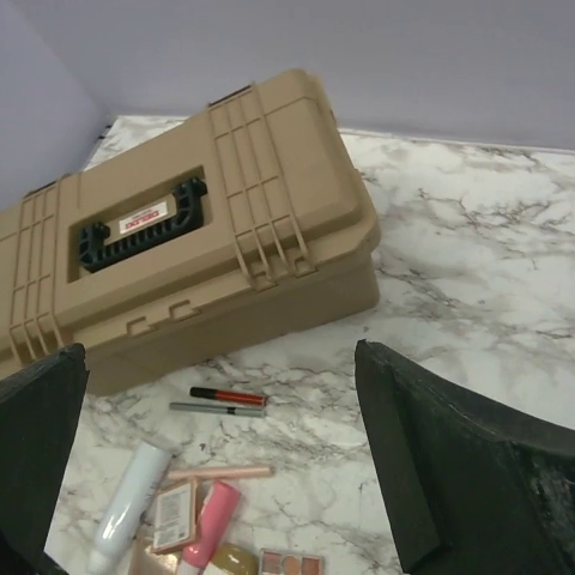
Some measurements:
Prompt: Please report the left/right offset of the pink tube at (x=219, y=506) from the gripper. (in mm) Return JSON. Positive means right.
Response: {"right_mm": -17}

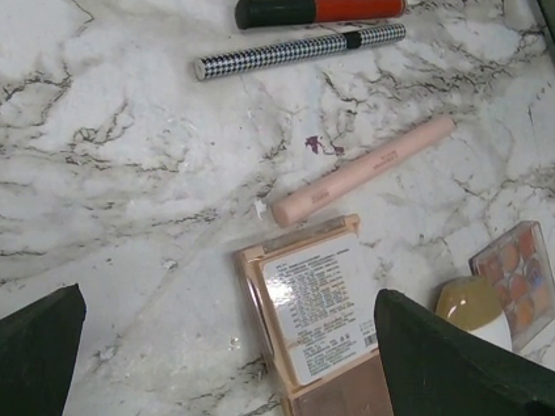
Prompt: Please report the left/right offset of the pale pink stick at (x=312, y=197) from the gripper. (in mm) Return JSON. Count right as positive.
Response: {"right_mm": 37}

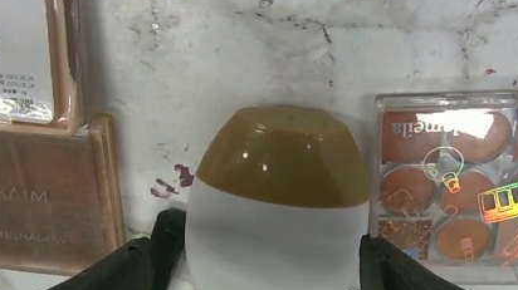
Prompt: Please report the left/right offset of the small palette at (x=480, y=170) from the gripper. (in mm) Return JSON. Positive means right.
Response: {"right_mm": 73}

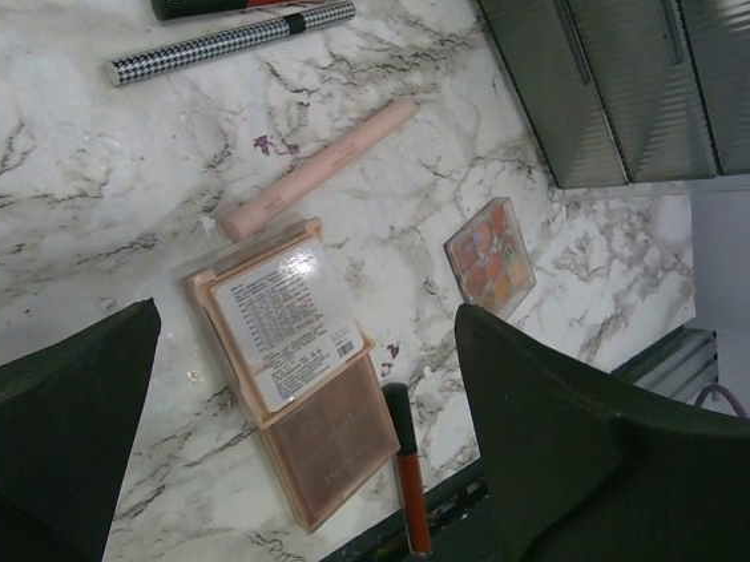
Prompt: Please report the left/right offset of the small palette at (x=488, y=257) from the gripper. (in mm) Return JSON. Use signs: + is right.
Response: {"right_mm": 110}

